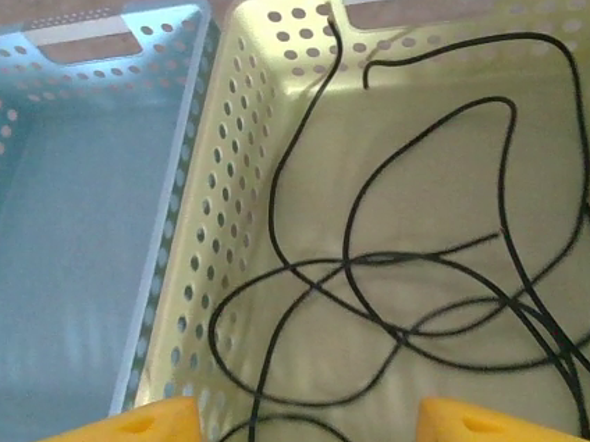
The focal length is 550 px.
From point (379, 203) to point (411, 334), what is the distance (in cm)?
8.1

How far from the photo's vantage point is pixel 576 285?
26.9cm

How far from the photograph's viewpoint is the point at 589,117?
0.30 m

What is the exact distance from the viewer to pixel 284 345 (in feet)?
1.00

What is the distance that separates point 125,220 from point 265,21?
0.16 m

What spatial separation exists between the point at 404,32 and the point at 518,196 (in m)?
0.11

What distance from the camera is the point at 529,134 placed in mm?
310

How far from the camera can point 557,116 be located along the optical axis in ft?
1.01

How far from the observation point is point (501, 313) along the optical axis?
27.5 cm

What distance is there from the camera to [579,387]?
9.77 inches

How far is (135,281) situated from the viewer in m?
0.35

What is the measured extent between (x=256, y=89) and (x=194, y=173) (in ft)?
0.28

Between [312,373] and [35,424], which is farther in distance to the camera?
[35,424]

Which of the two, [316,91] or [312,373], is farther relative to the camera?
[316,91]

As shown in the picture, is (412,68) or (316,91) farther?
(316,91)

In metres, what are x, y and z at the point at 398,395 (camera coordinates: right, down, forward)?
(0.052, 0.088, 0.275)

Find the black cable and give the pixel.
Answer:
(418,255)

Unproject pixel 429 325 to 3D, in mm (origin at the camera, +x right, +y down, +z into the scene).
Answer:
(70, 55, 284)
